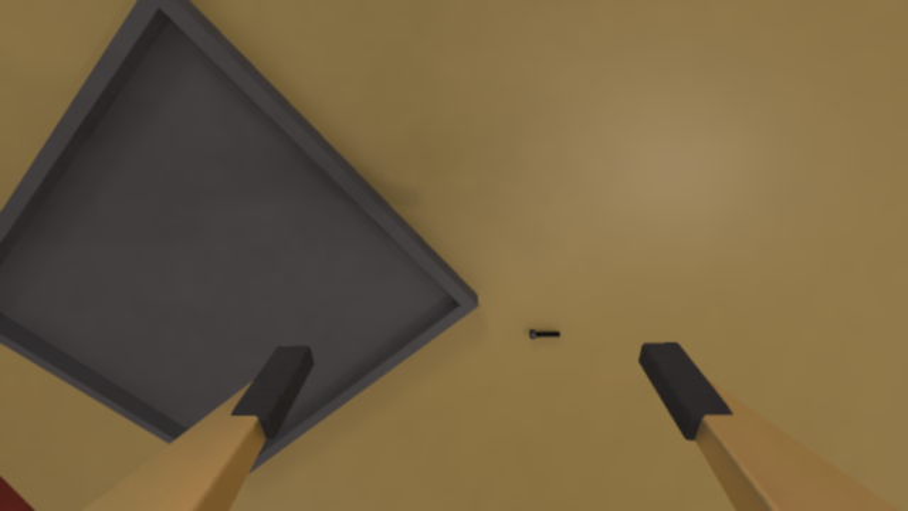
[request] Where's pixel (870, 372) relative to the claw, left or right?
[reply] right
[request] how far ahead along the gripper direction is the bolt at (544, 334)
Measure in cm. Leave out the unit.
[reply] 10.1
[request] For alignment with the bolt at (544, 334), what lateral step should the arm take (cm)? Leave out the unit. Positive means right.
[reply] 4.7
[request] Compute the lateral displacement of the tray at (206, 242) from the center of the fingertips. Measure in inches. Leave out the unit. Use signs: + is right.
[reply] -5.9
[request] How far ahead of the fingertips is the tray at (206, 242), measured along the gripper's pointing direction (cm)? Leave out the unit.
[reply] 10.0
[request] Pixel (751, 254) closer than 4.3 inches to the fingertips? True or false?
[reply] false
